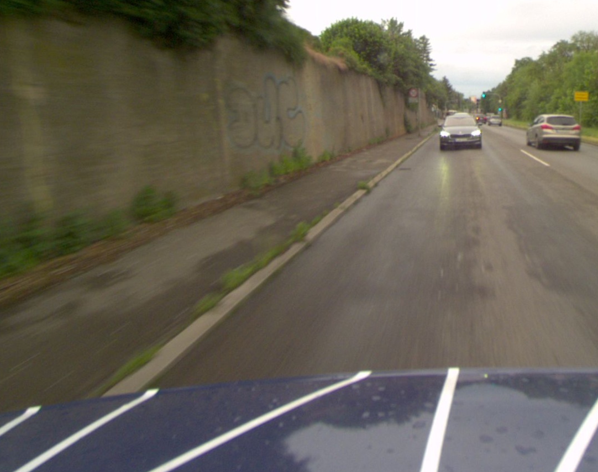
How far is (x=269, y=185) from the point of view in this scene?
1087cm

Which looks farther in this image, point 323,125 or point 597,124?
point 597,124

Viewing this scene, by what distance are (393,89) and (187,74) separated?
2444cm

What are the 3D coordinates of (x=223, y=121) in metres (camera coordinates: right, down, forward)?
(-1.26, -2.03, 9.45)

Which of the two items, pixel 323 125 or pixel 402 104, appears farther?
pixel 402 104

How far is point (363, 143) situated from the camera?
2109cm

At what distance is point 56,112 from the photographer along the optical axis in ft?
20.0

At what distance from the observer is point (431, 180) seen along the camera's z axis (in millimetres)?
11967

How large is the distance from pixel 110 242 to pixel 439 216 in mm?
4340

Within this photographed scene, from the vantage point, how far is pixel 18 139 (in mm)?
5705

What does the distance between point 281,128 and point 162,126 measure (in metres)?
4.59

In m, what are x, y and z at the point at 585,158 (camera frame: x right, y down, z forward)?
(9.77, -2.36, 15.51)

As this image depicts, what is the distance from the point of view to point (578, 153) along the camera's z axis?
57.2ft

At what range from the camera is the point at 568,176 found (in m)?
10.8

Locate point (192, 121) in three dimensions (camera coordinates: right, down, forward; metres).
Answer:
(-1.59, -1.82, 8.59)

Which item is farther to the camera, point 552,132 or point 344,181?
point 552,132

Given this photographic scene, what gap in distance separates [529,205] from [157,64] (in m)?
6.23

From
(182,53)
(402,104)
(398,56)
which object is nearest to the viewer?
(182,53)

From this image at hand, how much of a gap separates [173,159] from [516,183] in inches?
273

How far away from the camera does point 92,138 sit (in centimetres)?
660

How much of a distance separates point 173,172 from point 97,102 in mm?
1703

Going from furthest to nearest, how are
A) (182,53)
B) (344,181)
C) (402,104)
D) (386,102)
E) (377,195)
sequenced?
(402,104), (386,102), (344,181), (377,195), (182,53)

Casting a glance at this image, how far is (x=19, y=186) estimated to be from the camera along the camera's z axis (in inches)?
227
